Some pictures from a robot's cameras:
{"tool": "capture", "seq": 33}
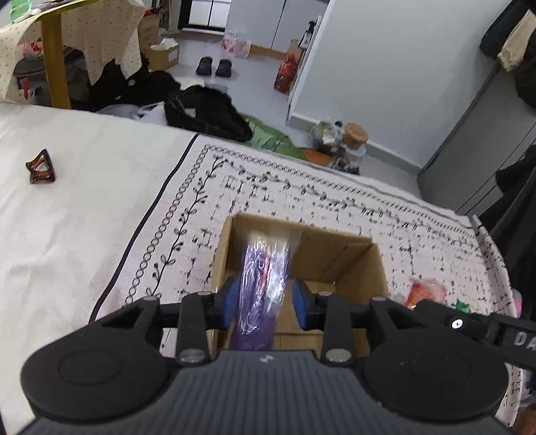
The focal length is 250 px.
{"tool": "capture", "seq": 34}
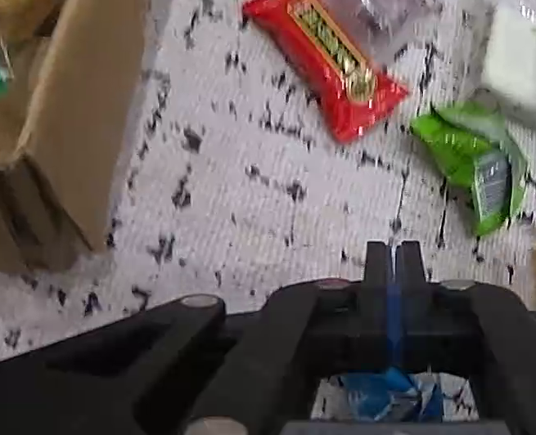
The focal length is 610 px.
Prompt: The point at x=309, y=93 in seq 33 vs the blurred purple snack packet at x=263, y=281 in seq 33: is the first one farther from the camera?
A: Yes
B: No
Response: A

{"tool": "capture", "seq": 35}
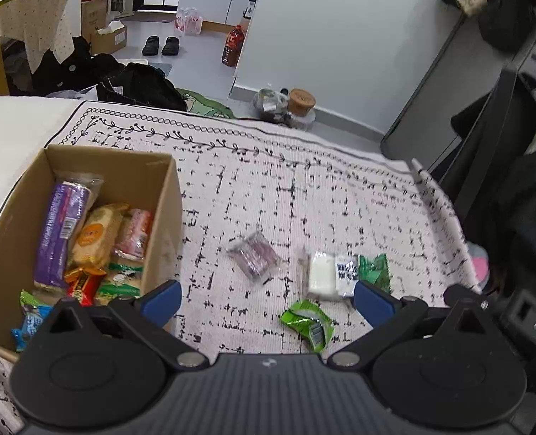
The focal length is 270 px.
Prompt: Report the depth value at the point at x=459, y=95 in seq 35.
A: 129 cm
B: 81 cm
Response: B

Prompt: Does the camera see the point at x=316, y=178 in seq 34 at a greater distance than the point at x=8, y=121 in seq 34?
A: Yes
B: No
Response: A

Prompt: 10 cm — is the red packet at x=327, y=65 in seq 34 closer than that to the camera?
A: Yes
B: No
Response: B

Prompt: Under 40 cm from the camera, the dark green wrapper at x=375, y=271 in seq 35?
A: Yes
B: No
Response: A

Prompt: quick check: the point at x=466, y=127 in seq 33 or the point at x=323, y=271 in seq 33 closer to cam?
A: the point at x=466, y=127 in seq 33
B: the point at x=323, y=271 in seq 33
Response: B

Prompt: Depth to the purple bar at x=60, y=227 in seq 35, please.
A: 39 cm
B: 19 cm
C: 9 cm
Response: B

